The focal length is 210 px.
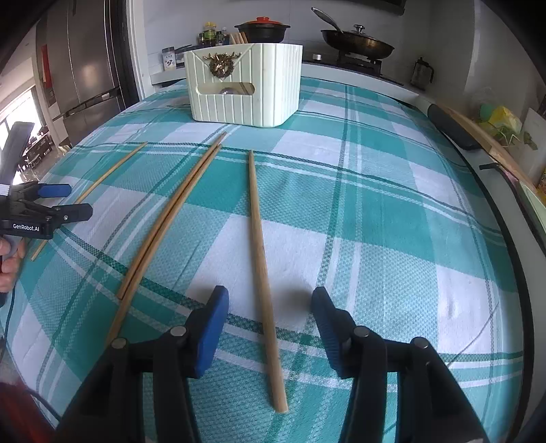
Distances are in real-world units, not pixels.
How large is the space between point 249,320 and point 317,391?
5.7 centimetres

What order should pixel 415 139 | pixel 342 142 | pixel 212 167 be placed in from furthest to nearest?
pixel 415 139, pixel 342 142, pixel 212 167

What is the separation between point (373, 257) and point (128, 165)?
0.29m

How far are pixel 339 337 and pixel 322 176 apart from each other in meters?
0.16

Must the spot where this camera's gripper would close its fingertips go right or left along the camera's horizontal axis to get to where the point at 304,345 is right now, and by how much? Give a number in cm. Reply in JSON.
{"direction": "right", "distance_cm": 1.8}

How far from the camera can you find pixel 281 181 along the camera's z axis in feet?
0.63

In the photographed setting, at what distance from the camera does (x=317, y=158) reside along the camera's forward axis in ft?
0.72

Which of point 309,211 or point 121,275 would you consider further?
point 309,211

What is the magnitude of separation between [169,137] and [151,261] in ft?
0.71

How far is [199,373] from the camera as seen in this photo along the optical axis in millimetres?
62

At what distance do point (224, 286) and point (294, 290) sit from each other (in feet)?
0.14

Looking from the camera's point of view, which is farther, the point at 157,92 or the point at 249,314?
the point at 157,92

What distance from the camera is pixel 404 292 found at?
0.12 meters

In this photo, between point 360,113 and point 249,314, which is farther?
point 360,113

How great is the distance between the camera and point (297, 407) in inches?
3.23

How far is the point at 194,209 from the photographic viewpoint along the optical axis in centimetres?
16.8

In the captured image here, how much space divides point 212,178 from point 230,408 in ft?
0.62

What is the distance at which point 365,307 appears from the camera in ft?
0.39

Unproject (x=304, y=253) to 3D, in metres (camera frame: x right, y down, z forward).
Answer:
(0.025, 0.012, 0.143)

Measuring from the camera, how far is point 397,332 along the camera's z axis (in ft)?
0.34

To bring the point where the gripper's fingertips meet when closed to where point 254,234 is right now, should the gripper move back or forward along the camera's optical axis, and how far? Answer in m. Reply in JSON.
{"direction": "forward", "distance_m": 0.022}

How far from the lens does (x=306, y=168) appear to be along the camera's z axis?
205 mm

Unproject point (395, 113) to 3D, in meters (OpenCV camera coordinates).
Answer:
(0.308, -0.298, 0.379)

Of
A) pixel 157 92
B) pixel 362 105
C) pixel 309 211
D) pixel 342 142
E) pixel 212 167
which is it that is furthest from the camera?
pixel 157 92

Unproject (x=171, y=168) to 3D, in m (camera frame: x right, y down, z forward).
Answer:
(-0.109, -0.074, 0.207)

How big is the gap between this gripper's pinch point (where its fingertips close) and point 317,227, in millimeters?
62

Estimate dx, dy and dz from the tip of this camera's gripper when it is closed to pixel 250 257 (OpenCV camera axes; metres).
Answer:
(-0.014, -0.022, 0.012)
